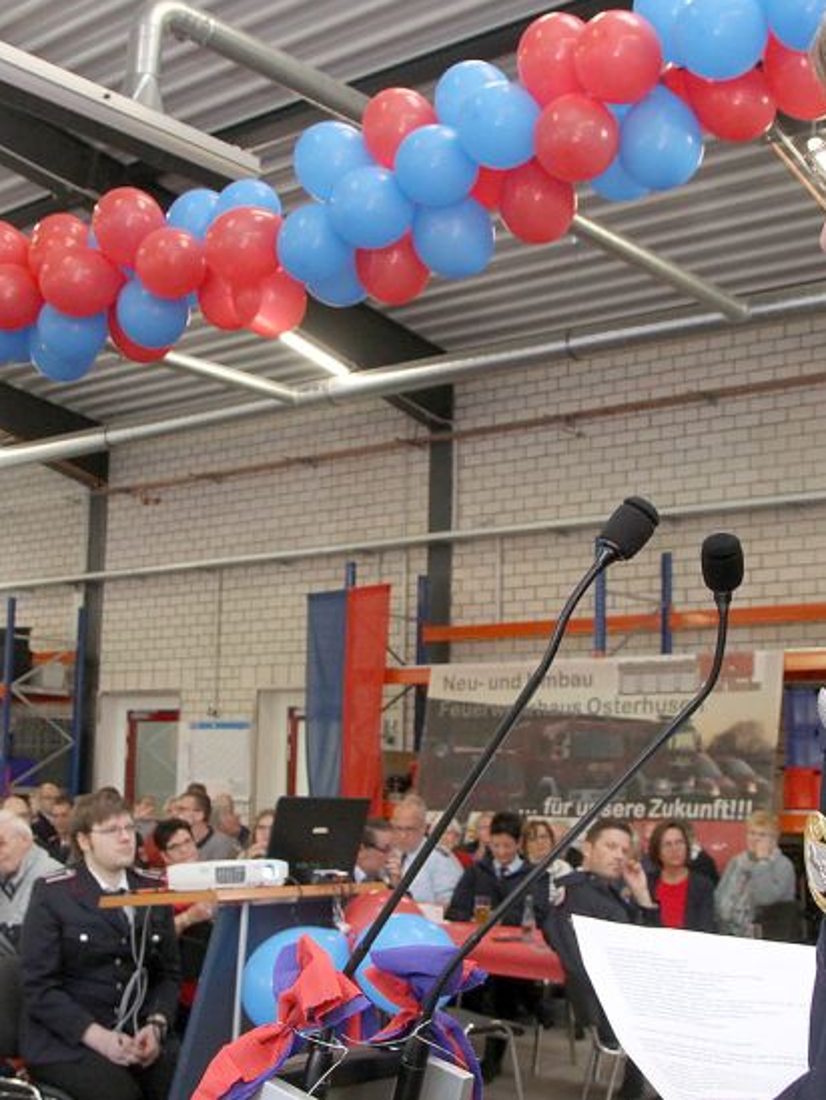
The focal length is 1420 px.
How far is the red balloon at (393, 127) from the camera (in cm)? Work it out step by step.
Edge pixels: (427, 98), (370, 156)
Actual span ≈ 25.1 cm
Span in the image = √((427 − 370)² + (156 − 98)²) = 81 px
Distance = focal length × actual span ÷ span in the image = 1420 × 25.1 ÷ 81 = 440.0 cm
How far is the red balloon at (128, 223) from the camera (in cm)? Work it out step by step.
Edge pixels: (150, 195), (104, 258)
Actual span ≈ 26.7 cm
Span in the image = √((150 − 104)² + (258 − 195)²) = 78 px
Distance = focal length × actual span ÷ span in the image = 1420 × 26.7 ÷ 78 = 486.1 cm
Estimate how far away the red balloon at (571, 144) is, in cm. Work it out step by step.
Edge pixels: (573, 93), (573, 184)
Actual span ≈ 25.8 cm
Span in the image = 184 − 93 = 91 px
Distance = focal length × actual span ÷ span in the image = 1420 × 25.8 ÷ 91 = 402.6 cm
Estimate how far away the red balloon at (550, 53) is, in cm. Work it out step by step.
Edge pixels: (549, 13), (549, 103)
Actual span ≈ 26.2 cm
Span in the image = 103 − 13 = 90 px
Distance = focal length × actual span ÷ span in the image = 1420 × 26.2 ÷ 90 = 413.4 cm
